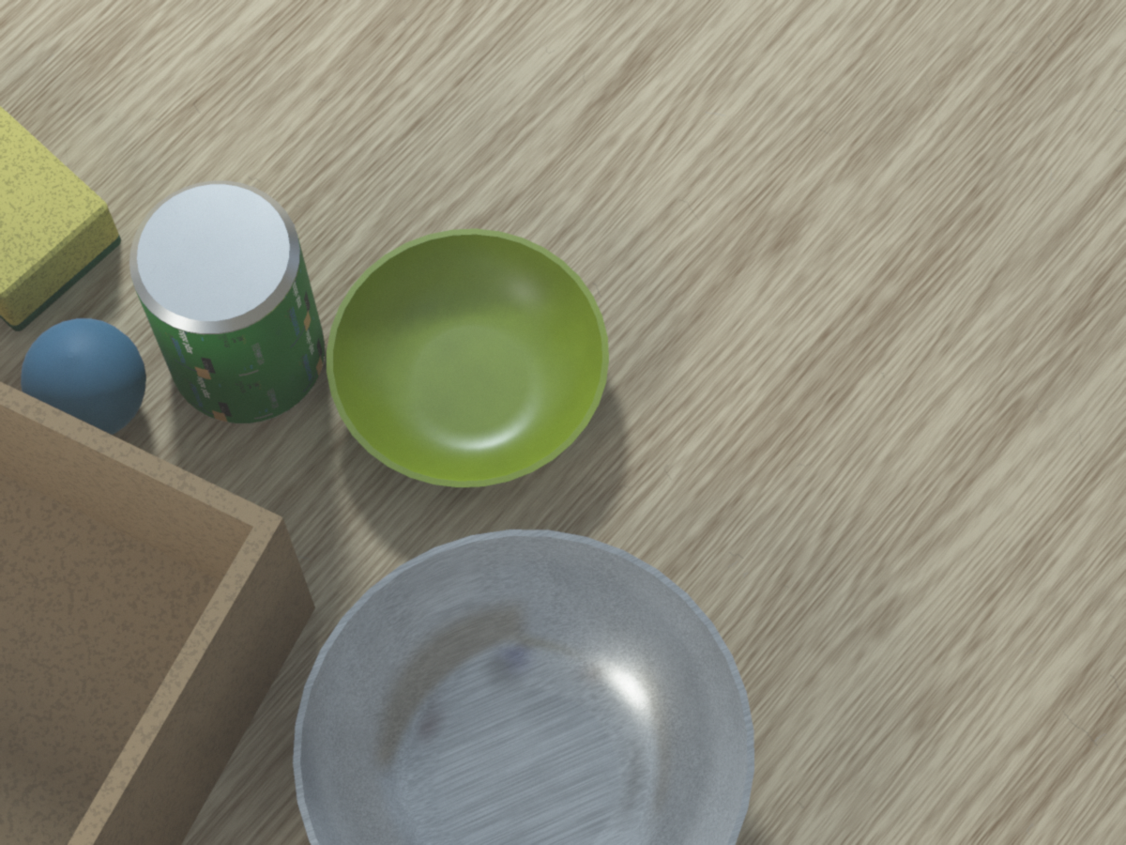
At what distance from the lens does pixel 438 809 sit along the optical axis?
3.398 feet

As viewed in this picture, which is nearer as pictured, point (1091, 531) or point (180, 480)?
point (180, 480)

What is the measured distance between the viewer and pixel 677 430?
1107 millimetres

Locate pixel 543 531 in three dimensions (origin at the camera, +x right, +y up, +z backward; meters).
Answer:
(-0.008, -0.047, -1.026)

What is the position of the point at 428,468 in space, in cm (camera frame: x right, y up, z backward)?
(-6.2, -2.1, -108.2)

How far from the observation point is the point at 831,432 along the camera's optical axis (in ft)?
3.626

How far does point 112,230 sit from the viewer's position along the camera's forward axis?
113.1 centimetres

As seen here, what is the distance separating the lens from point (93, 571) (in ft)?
3.547

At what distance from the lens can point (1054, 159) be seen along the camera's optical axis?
1.158 m

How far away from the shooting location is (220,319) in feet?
3.315

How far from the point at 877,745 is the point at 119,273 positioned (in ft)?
1.391

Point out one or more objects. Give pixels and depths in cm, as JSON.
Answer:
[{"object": "can", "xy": [229, 300], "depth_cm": 101.4}]

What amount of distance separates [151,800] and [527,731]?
0.175 meters

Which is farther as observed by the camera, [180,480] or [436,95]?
[436,95]

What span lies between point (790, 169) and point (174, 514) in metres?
0.354

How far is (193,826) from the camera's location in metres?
1.039

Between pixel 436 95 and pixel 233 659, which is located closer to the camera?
pixel 233 659

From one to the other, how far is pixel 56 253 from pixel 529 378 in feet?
0.750
